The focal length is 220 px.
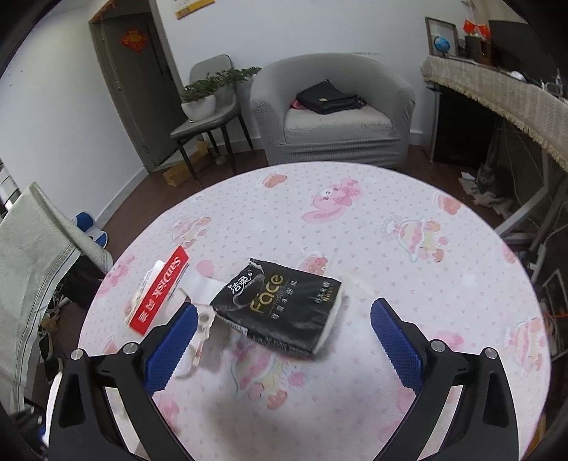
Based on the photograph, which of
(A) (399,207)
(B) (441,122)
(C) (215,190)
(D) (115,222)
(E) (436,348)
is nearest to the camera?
(E) (436,348)

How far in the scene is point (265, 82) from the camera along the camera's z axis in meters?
0.796

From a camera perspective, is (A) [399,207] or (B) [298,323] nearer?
(B) [298,323]

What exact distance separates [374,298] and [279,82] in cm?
116.4

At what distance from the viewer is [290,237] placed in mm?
201

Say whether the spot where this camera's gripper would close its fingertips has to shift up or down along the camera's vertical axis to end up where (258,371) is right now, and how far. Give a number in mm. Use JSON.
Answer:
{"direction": "down", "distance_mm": 51}

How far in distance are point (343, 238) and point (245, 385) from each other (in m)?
0.143

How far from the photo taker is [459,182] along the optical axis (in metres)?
0.936

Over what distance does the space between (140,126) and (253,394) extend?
251.7cm

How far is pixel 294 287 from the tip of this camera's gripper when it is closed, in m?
0.011

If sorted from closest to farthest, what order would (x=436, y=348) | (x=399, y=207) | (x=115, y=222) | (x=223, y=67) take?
(x=436, y=348) < (x=399, y=207) < (x=223, y=67) < (x=115, y=222)

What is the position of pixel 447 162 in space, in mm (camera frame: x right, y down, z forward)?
(1077, -501, 1065)

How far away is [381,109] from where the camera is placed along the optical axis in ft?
2.659

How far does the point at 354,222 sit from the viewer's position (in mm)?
197

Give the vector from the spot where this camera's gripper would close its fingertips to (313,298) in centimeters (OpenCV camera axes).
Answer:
(1.7, 0.0, 0.0)

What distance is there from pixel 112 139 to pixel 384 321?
239.1cm

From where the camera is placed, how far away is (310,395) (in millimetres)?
108

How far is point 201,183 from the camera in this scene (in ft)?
4.726

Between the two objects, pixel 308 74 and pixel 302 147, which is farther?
pixel 308 74

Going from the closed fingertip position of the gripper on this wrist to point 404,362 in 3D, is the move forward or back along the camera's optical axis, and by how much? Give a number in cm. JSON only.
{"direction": "back", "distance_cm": 6.3}

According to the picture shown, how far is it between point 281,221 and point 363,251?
87 mm

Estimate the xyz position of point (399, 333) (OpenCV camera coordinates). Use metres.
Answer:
(0.048, 0.039, 0.075)

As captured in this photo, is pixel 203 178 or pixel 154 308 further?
pixel 203 178

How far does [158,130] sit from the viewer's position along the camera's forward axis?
6.368 feet

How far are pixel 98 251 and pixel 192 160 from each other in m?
1.245

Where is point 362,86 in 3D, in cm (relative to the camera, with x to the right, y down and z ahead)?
(40.9, -79.2, 87.1)

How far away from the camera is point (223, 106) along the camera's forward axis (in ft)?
3.982
